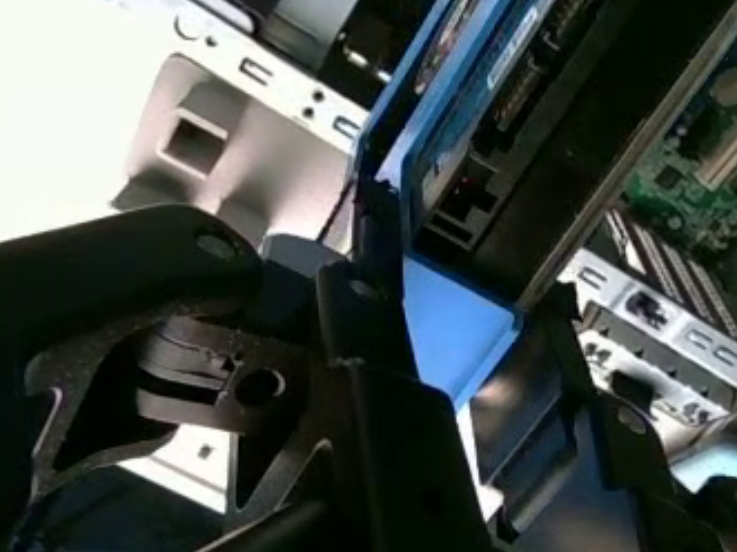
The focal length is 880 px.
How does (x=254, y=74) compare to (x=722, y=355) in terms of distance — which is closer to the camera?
(x=254, y=74)

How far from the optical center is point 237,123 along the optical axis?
0.50 metres

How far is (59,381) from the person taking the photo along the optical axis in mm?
88

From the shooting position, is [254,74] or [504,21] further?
[254,74]

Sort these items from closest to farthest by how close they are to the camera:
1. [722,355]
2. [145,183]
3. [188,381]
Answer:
[188,381], [722,355], [145,183]

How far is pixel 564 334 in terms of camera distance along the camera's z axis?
0.14 m

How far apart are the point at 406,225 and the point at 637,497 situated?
0.06 metres

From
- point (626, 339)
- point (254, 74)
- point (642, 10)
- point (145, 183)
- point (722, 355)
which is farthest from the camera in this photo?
point (145, 183)

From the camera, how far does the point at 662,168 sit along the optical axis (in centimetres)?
47.9

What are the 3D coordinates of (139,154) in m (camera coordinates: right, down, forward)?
(-0.129, -0.068, 0.508)

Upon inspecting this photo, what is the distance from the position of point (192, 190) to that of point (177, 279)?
42.7 cm

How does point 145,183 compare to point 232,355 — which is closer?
point 232,355

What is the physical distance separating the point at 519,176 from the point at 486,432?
41 mm

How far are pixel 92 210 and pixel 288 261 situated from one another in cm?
43.9

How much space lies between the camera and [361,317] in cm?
11.0

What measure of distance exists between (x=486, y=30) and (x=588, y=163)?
0.093 ft

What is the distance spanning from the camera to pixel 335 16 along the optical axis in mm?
318

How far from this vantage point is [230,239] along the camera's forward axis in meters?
0.11

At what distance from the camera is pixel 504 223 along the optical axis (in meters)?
0.14

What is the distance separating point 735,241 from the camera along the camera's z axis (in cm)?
49.5

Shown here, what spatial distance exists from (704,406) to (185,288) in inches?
14.45

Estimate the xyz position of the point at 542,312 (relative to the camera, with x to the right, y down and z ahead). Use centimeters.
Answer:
(2.9, 0.6, 14.5)

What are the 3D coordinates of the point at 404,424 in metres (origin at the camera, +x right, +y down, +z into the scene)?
(0.004, 0.015, 0.089)
